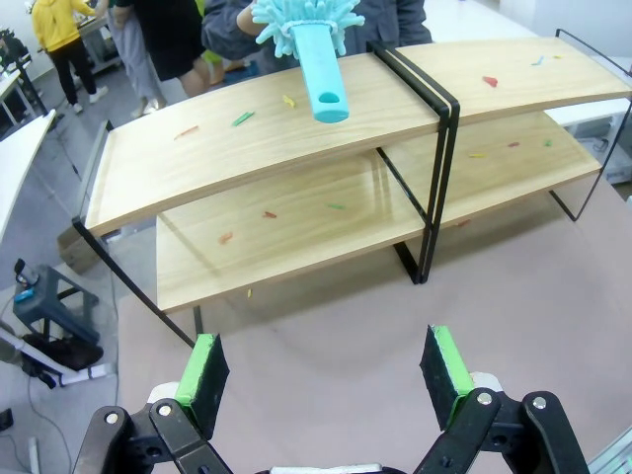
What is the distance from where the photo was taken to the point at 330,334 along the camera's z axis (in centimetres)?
59.2

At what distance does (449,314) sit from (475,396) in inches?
20.62

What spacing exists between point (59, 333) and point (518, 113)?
2153mm

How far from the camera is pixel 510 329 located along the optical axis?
547 mm

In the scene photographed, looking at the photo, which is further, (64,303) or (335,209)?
(64,303)

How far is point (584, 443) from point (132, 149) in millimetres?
809

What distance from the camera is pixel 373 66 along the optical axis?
43.6 cm

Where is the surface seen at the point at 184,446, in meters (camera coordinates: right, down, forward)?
(-0.034, 0.053, 0.078)

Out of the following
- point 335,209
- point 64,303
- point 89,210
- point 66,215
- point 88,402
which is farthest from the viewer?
point 66,215

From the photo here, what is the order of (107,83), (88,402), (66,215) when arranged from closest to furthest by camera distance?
(88,402) < (66,215) < (107,83)

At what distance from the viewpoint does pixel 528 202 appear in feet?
2.28

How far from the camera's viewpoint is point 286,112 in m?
0.39

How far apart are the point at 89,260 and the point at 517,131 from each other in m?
2.13

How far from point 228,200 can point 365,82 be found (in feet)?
0.98

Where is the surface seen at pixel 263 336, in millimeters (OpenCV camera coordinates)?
(-92, 162, 604)

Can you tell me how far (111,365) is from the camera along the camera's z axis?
1479mm

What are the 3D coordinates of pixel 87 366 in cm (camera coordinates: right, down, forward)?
(-115.5, 62.7, 148.0)

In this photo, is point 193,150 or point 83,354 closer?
point 193,150

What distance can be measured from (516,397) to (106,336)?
70.62 inches

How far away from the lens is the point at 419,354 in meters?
0.55

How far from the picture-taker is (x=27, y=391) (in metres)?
1.40

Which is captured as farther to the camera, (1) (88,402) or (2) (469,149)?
(1) (88,402)

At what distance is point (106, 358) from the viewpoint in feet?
4.93
